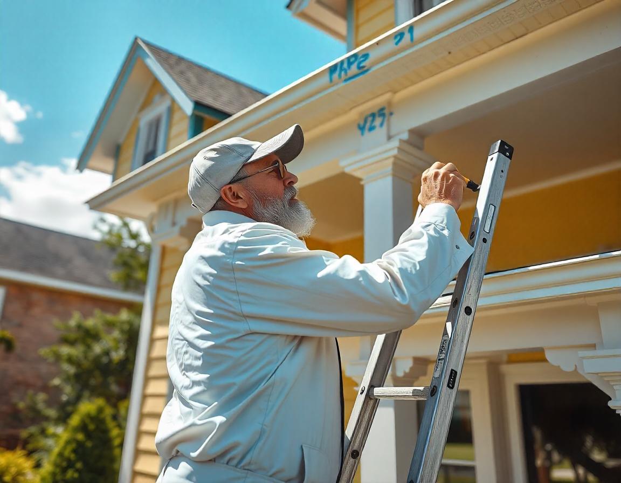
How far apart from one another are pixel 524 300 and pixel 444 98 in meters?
1.37

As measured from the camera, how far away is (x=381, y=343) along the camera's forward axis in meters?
1.84

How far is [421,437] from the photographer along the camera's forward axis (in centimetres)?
141

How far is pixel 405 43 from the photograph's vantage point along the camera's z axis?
296 cm

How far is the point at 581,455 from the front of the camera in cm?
469

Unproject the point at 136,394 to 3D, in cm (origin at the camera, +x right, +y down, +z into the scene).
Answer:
(-183, 162, 558)

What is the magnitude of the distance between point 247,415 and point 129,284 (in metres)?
16.6

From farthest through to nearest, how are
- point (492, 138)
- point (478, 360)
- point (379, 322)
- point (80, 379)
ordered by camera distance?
point (80, 379)
point (478, 360)
point (492, 138)
point (379, 322)

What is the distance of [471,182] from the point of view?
183 centimetres

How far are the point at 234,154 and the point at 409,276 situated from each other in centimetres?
71

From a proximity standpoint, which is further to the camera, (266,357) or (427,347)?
(427,347)

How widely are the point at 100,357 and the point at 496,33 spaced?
13.5 m

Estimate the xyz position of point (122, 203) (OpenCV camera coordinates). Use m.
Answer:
(-2.08, -0.42, 5.86)

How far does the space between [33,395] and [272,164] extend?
629 inches

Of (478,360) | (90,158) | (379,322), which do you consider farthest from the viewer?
(90,158)

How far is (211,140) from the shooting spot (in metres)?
4.33

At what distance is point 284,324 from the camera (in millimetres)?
1419

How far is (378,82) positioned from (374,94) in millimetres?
179

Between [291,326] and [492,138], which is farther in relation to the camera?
[492,138]

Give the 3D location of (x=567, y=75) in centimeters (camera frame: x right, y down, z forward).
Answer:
(135, -87, 278)

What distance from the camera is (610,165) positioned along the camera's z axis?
4336 millimetres

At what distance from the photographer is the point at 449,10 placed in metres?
2.71

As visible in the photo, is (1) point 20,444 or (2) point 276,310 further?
(1) point 20,444
